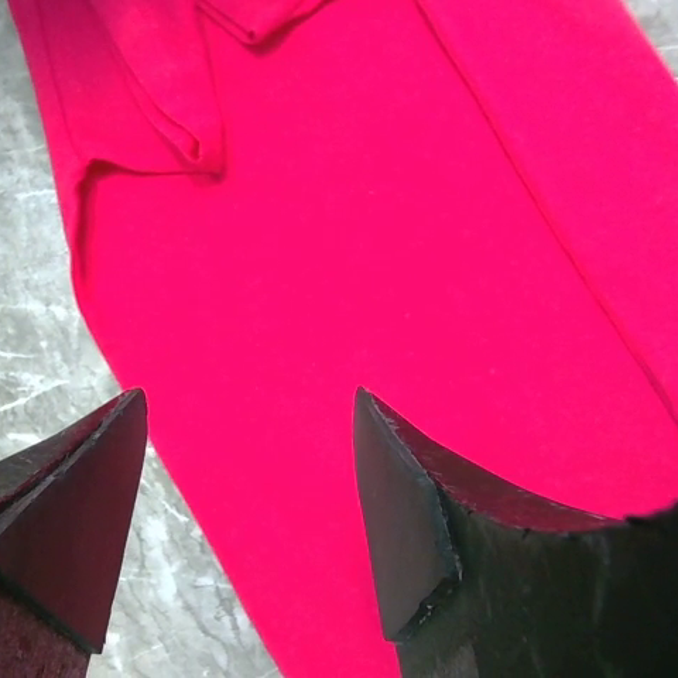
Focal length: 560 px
What left-right shift would put the TCP in line with the red cloth @ (432, 204)?
Answer: 99 millimeters right
How far ahead along the tool axis is the red cloth @ (432, 204) from the TCP?
Answer: 181 millimeters
